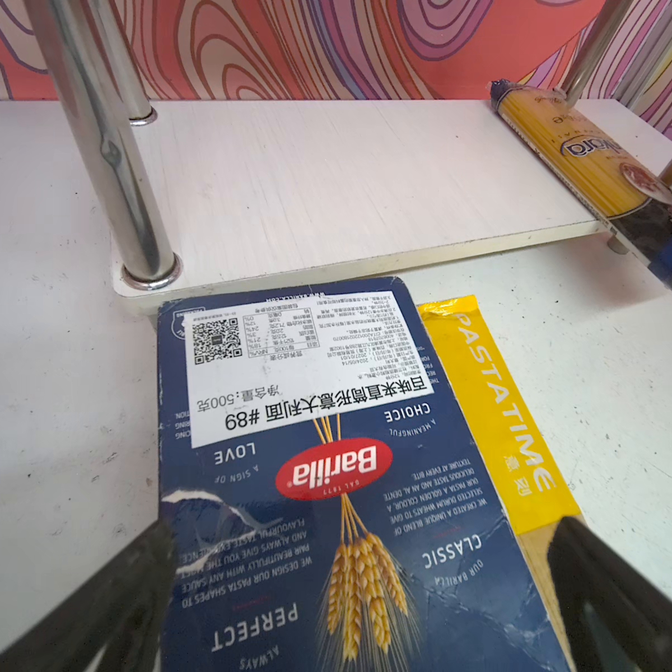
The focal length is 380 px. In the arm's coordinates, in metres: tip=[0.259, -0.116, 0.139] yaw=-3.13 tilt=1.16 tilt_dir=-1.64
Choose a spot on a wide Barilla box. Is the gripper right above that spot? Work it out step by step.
Wide Barilla box: at (333, 512)
Spot straight below the gripper: (331, 578)
Offset right in the image ≈ -0.001 m
Offset up in the image ≈ 0.021 m
Image right, in the arm's axes = (cos(yaw), sin(yaw)) = (cos(-3.13), sin(-3.13)) = (-1.000, -0.012)
Image up, in the arm's axes = (-sin(yaw), cos(yaw)) = (0.012, -1.000)
Move = offset right × image right + offset up × image up = -0.001 × (-1.000, -0.012) + 0.021 × (0.012, -1.000) = (0.001, -0.021) m
New position = tip + move = (0.259, -0.116) + (0.001, -0.021) = (0.260, -0.137) m
Distance to move = √(0.001² + (-0.021)²) = 0.021 m
Lined up (within 0.02 m)? 0.021 ≥ 0.02, so no
